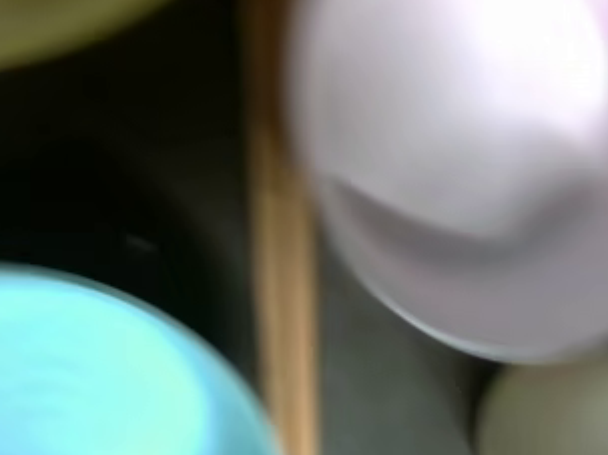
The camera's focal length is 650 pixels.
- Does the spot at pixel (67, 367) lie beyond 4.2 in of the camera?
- Yes.
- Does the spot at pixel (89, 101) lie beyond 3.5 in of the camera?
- Yes.
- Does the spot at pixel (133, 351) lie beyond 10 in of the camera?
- No.
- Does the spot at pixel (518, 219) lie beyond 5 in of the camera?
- Yes.
